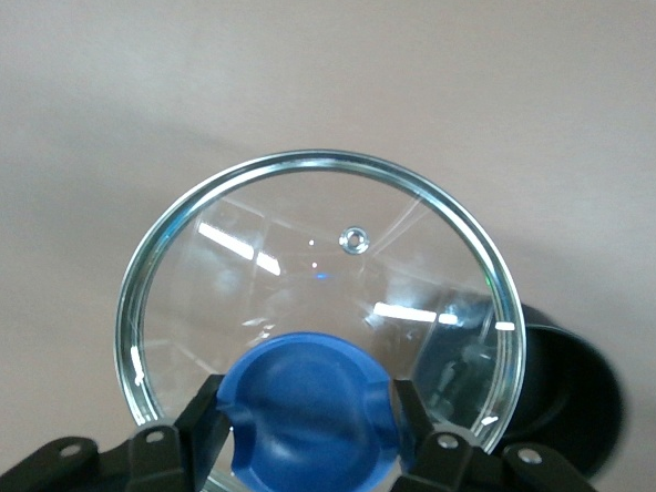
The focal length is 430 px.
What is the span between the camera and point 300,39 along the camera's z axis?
38.7cm

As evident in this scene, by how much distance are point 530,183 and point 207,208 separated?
321 mm

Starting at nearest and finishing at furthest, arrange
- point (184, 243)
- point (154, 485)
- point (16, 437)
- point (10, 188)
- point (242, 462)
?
1. point (154, 485)
2. point (242, 462)
3. point (184, 243)
4. point (10, 188)
5. point (16, 437)

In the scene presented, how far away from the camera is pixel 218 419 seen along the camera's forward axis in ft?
0.45

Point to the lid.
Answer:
(313, 246)

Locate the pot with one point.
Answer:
(578, 413)

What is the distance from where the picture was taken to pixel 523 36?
0.37m

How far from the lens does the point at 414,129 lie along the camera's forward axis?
392 mm

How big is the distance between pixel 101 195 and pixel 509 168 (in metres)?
0.39

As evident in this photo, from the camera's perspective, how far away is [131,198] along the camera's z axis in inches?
16.77

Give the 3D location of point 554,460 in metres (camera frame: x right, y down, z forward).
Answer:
(0.056, 0.053, 0.103)

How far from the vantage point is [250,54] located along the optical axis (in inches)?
15.49

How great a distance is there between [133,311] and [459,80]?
0.33 m

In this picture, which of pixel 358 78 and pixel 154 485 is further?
pixel 358 78

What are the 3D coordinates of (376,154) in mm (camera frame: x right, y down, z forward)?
(45, -85, 399)

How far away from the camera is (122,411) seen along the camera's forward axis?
468 mm

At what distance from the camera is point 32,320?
0.46 metres

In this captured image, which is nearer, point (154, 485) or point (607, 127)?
point (154, 485)

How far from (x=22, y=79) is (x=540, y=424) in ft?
1.97
